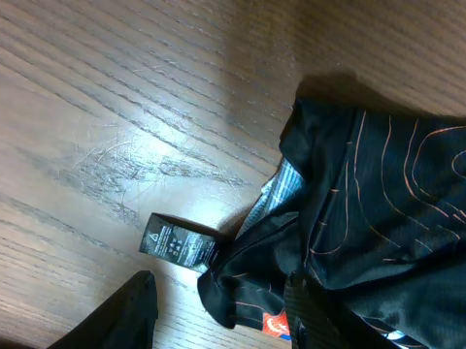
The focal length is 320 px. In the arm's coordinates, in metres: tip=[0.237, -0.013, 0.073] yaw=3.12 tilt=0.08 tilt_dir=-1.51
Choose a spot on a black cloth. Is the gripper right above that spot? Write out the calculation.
Black cloth: at (393, 213)
Spot straight below the gripper: (220, 178)
Offset right in the picture ~ 0.090 m
Offset up in the picture ~ -0.012 m
Picture right, in the arm's axes = (cos(yaw), sin(yaw)) = (cos(3.12), sin(3.12)) = (-1.000, 0.022)
Picture up, in the arm's axes = (-sin(yaw), cos(yaw)) = (-0.022, -1.000)
Move = offset right * picture right + offset up * picture up = 0.090 * (-1.000, 0.022) + (-0.012) * (-0.022, -1.000) = (-0.090, 0.014) m
Goal = tip + move = (0.237, -0.013) + (-0.090, 0.014) = (0.147, 0.001) m
Length of the move = sqrt((-0.090)**2 + 0.014**2) = 0.091 m
Lined up (within 0.02 m)? 0.091 >= 0.02, so no
